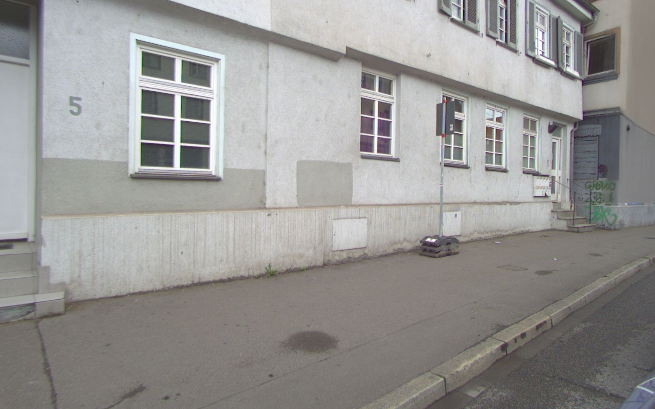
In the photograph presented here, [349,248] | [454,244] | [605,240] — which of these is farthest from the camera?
[605,240]

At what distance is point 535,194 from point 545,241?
2.49 m

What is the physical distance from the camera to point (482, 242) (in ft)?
30.9

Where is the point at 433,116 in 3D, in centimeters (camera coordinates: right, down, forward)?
(231, -185, 862)

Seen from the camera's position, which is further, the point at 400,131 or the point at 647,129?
the point at 647,129

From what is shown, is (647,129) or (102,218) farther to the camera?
(647,129)

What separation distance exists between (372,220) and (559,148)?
30.8 ft

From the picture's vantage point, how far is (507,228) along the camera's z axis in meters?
10.7

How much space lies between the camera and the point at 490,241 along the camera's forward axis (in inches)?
374

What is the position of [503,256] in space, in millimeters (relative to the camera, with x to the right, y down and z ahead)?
(3394, 962, 7720)

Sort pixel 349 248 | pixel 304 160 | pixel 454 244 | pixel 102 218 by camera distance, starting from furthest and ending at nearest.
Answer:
pixel 454 244 > pixel 349 248 > pixel 304 160 > pixel 102 218

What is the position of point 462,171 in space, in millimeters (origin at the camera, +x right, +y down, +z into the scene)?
(3207, -765, 9452)

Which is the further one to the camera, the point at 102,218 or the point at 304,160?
the point at 304,160

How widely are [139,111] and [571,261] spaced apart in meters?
7.53

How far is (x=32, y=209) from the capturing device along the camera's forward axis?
4763 mm

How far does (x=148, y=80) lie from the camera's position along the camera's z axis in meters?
5.00

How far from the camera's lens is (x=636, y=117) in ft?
44.1

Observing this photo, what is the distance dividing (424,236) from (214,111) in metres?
4.92

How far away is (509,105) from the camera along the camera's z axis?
35.4 feet

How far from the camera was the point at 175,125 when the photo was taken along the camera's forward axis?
5.25 meters

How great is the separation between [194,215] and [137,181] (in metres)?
0.78

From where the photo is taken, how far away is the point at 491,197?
10.3 metres

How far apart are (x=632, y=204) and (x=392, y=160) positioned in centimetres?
1059
